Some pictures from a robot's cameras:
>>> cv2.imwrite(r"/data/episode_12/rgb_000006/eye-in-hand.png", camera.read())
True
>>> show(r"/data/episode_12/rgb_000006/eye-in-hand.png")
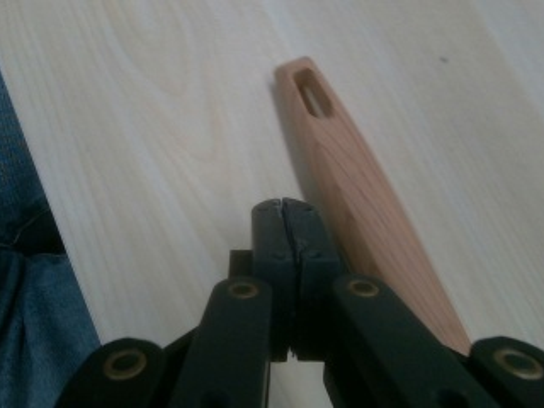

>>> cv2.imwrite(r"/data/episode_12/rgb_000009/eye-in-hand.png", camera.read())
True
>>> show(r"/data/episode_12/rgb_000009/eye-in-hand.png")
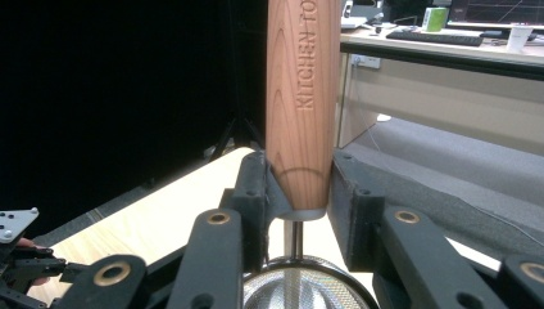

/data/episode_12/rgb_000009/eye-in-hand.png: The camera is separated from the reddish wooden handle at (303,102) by 9.1cm.
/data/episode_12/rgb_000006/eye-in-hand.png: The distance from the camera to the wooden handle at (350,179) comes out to 12.9cm.
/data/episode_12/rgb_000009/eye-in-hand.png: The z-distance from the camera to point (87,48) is 94.3cm.
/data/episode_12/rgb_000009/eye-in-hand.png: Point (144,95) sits 116.5cm from the camera.
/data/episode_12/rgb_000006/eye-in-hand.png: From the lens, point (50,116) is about 14.1cm away.
